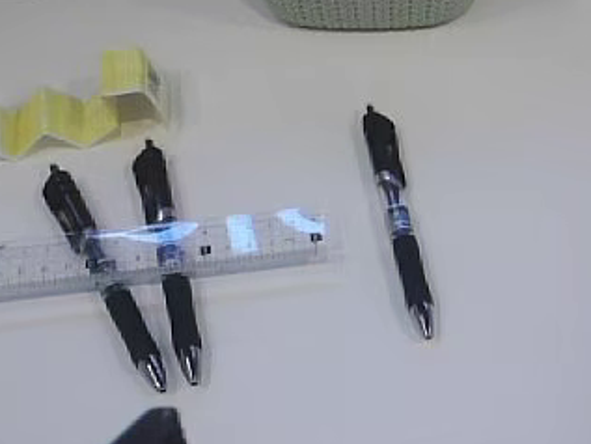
If I'm looking through this camera, how far away is the point at (88, 323) (inches)? Tell me briefly.
16.4 inches from the camera.
Between the point at (552, 359) and the crumpled yellow paper @ (60, 111), what's the distance (inches)? Tell me briefly.
My estimate is 11.1 inches.
what depth is the point at (552, 359) at
Give it in inches. Tell me briefly.
14.8 inches or so.
